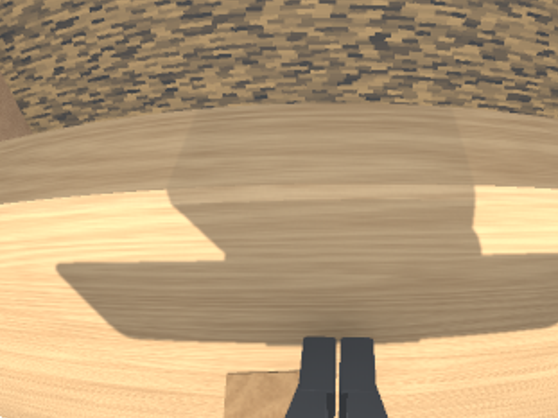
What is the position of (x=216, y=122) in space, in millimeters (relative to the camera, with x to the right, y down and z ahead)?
(-14, -19, 84)

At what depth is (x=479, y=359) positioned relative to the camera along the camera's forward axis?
132 millimetres

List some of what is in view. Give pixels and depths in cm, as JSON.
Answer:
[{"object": "block", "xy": [255, 417], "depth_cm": 13.3}]

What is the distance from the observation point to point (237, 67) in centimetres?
70.9

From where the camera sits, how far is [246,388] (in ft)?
0.464

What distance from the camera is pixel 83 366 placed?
164mm

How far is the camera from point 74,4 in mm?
601

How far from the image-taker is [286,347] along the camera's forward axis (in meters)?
0.123

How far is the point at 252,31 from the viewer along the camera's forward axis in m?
0.650

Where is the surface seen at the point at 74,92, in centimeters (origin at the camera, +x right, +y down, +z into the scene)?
(-45.5, -26.2, 75.4)

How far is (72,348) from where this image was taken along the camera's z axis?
0.144 metres
